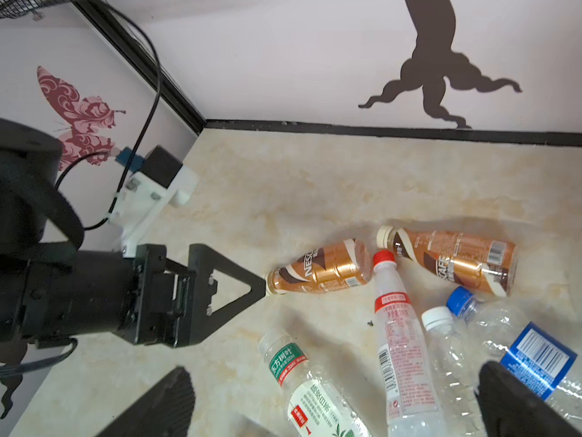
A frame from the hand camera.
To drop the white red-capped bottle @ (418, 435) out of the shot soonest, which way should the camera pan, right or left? left
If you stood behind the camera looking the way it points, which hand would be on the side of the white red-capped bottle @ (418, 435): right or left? right
